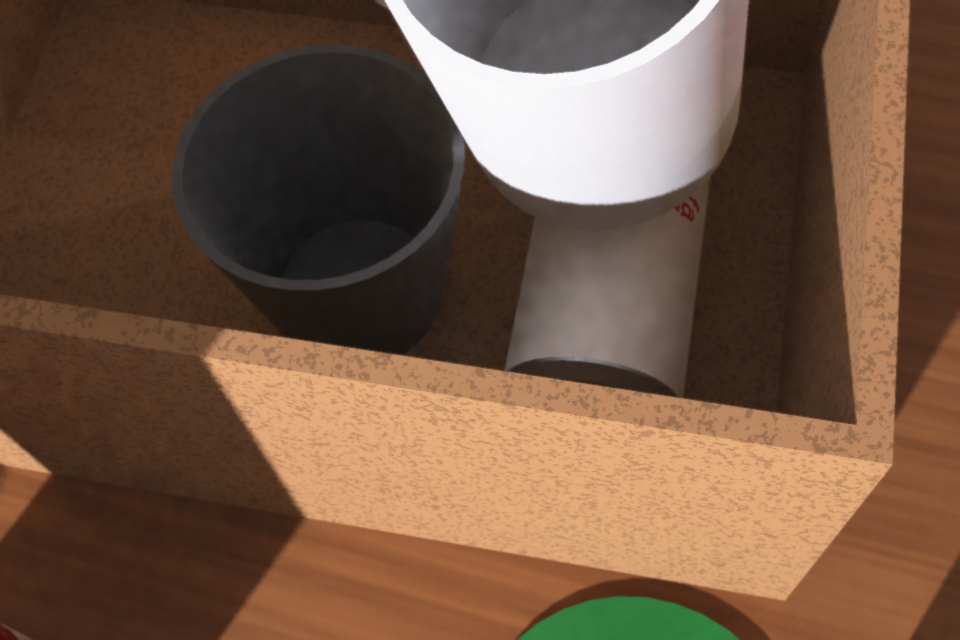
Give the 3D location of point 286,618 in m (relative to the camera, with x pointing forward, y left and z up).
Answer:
(0.349, 0.058, -0.089)

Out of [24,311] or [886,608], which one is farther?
[886,608]

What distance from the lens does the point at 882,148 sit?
0.885 feet

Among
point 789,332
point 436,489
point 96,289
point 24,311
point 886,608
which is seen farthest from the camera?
point 96,289

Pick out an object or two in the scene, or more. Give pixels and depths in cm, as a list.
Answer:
- cup [326, 193]: 38.8 cm

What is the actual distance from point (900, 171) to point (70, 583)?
0.872ft

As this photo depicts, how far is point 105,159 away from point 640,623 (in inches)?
9.82

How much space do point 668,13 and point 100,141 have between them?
21.6 centimetres

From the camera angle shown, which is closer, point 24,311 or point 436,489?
point 24,311

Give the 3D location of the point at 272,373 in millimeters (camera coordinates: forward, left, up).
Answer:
(256, 46, -12)

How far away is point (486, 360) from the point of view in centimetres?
38.0

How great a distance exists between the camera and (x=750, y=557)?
0.311 metres

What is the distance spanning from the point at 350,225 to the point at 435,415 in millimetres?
154

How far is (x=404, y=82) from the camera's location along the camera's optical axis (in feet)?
1.114

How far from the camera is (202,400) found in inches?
11.07

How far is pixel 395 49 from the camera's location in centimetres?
43.9

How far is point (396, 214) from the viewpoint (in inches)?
15.49

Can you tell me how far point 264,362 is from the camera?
0.832 ft
